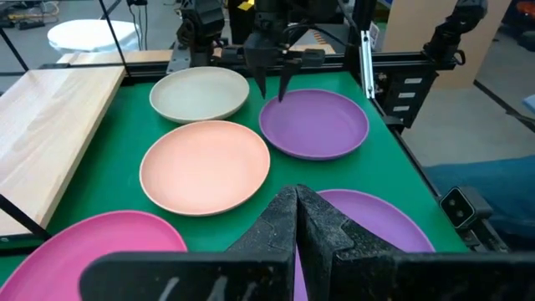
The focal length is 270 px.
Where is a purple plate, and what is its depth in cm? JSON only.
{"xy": [314, 125], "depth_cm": 51.2}
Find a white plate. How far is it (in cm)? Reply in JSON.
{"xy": [201, 93], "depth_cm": 56.8}
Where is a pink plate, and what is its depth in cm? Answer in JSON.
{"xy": [115, 231], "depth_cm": 35.0}
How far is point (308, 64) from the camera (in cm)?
44.6
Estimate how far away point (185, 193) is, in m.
0.40
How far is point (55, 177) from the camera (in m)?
0.36
